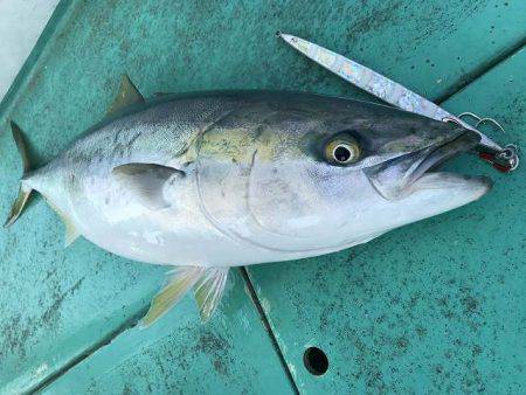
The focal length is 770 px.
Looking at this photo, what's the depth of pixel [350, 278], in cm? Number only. 92.4
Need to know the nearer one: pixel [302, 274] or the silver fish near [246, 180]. silver fish near [246, 180]
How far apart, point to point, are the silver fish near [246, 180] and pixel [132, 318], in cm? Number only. 40.9
